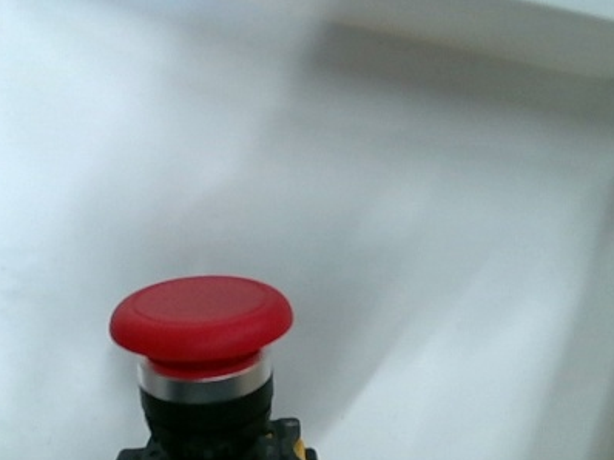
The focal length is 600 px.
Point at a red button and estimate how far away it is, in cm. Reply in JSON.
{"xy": [199, 328], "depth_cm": 12.3}
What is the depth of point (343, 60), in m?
0.173
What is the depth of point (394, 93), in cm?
18.3
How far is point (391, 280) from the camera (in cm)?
20.9
